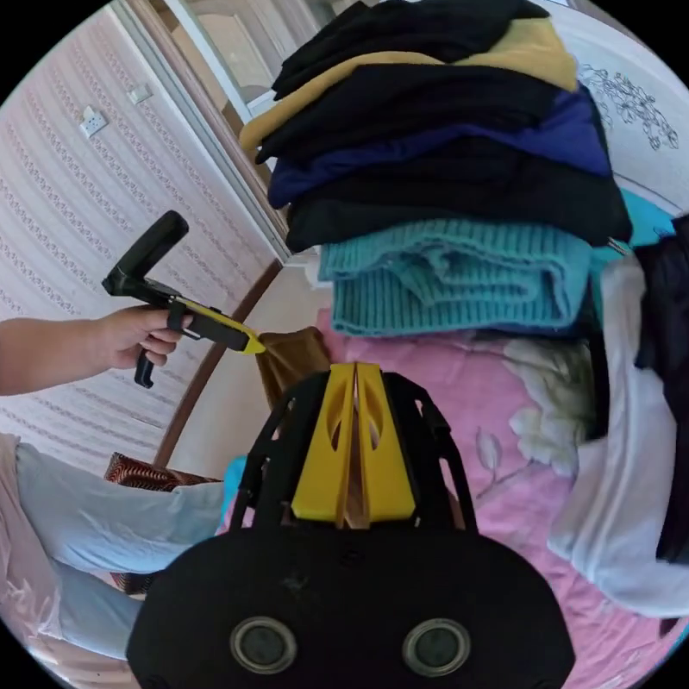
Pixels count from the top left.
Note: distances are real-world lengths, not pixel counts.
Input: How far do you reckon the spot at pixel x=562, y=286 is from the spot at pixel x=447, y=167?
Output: 118 mm.
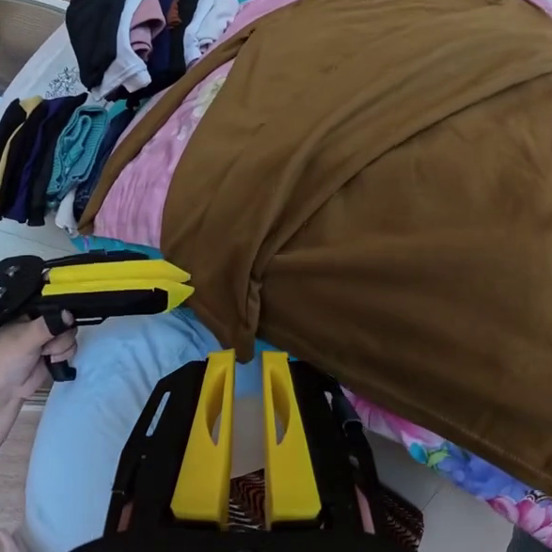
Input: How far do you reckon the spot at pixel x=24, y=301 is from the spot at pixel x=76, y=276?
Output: 41 mm.
